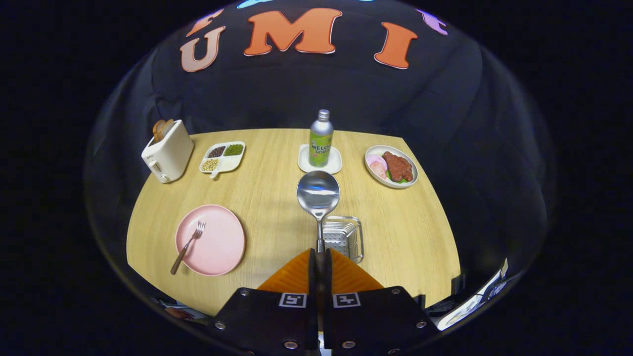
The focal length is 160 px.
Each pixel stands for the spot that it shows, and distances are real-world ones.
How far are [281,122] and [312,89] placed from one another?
0.783ft

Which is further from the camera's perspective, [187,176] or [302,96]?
[302,96]

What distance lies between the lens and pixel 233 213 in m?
0.340

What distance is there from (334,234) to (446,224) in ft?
1.215

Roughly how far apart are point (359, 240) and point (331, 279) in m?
0.240

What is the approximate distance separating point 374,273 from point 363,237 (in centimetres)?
10.5

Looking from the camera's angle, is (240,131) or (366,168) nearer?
(366,168)

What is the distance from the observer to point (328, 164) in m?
0.509

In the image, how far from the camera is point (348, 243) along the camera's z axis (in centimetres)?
32.5

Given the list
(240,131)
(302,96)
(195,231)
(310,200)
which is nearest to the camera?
(310,200)

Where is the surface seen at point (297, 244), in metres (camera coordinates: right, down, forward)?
(-0.052, 0.154, 0.338)

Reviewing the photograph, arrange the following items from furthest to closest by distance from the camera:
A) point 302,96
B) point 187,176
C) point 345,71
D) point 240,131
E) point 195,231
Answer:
point 240,131, point 302,96, point 345,71, point 187,176, point 195,231

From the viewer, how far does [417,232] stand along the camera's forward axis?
0.367m

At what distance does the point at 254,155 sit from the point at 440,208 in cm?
66.9

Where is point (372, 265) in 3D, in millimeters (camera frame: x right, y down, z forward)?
(115, 208, 307)

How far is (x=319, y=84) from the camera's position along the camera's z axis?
0.538m

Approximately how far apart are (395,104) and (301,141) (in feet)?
1.529

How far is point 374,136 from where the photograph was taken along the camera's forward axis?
660 millimetres

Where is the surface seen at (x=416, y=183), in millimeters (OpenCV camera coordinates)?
(329, -5, 486)

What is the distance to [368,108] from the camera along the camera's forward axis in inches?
24.68

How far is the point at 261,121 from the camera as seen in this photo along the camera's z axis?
2.305 feet

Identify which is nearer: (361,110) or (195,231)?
(195,231)

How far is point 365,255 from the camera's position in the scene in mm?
326
